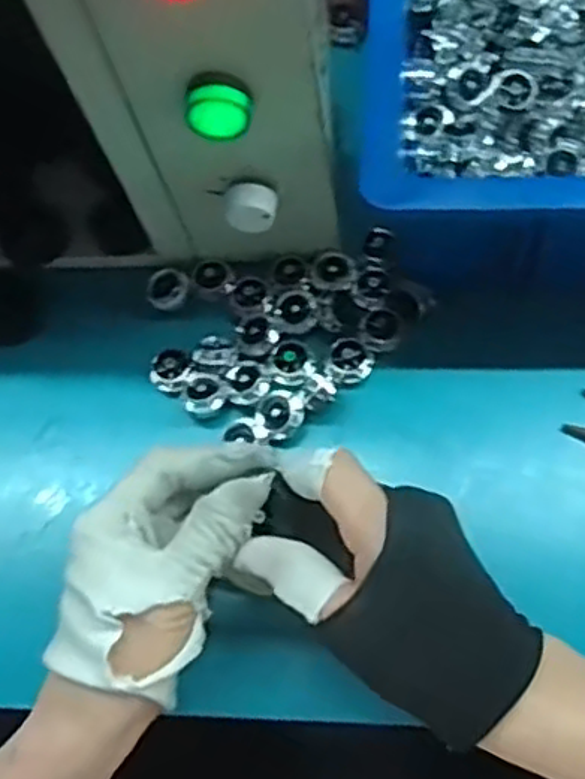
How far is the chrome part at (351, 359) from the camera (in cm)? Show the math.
Edge pixels: (351, 337), (351, 387)
True size ≈ 2.7 cm
Size in pixels = 387 - 337 = 50 px
Focal length ≈ 860 px
Distance = focal length · true size / size in pixels = 860 · 2.7 / 50 = 46.4 cm
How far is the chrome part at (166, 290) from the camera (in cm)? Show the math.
Edge pixels: (146, 290), (191, 290)
True size ≈ 2.6 cm
Size in pixels = 191 - 146 = 45 px
Distance = focal length · true size / size in pixels = 860 · 2.6 / 45 = 49.7 cm
